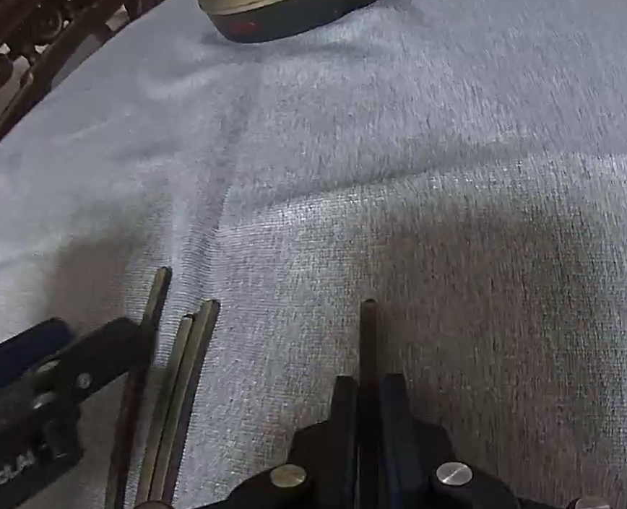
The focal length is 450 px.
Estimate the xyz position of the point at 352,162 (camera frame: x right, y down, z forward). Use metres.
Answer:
(0.015, -0.036, 0.173)

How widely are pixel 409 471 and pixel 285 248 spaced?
101mm

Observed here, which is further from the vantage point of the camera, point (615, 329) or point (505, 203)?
point (505, 203)

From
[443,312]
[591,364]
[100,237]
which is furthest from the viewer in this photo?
[100,237]

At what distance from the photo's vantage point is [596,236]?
0.119 metres

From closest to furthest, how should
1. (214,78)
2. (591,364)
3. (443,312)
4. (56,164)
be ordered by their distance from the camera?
(591,364) < (443,312) < (214,78) < (56,164)

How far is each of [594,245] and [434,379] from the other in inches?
2.59

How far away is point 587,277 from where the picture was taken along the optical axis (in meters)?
0.114

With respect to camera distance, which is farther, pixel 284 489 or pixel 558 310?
pixel 558 310

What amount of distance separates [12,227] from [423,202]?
30.1 centimetres

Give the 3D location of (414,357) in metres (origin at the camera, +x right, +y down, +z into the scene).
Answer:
(0.029, 0.030, 0.125)

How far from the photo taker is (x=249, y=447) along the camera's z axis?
129 mm

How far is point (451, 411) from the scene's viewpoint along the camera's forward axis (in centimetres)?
11.2

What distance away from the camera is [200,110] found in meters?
0.240

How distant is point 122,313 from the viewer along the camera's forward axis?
182 mm

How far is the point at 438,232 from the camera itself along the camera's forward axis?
5.61 inches

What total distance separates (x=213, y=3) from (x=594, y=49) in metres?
0.221

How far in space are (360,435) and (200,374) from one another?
6.5cm

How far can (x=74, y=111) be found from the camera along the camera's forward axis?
1.126ft

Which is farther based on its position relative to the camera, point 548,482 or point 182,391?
point 182,391

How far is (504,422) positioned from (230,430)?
0.085 m

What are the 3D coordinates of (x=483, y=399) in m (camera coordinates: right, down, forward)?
(0.046, 0.040, 0.110)

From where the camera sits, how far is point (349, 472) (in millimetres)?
81
